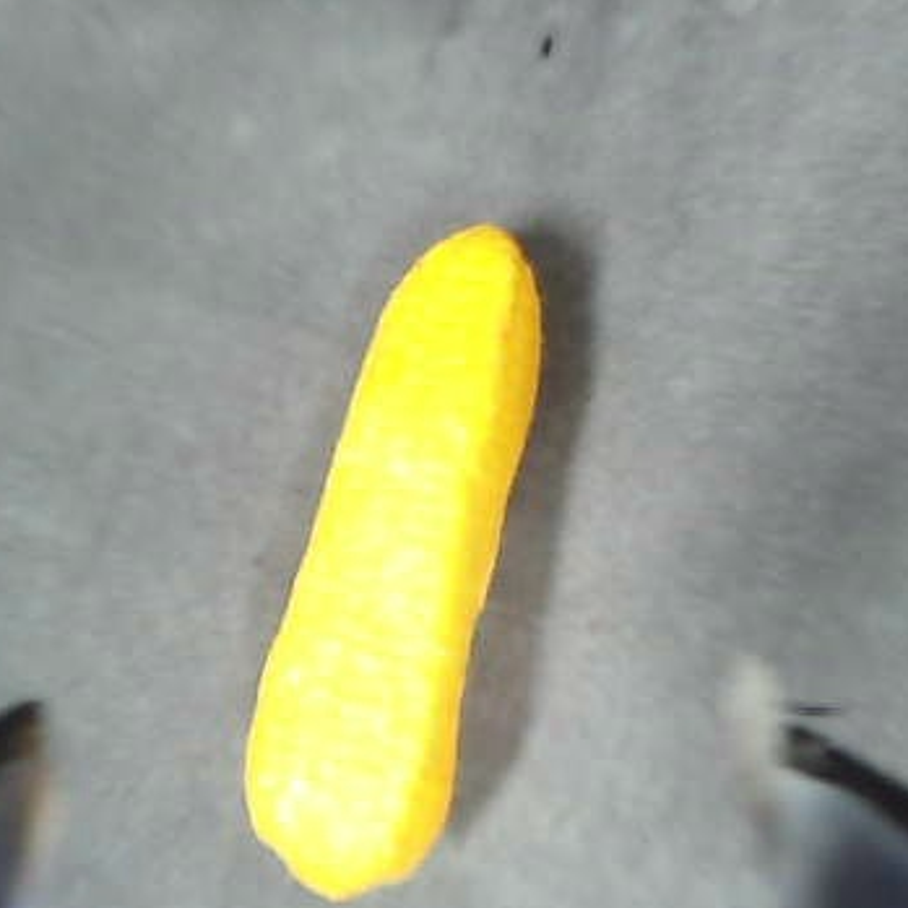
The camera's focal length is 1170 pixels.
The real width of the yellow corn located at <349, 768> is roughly 3.6 centimetres.
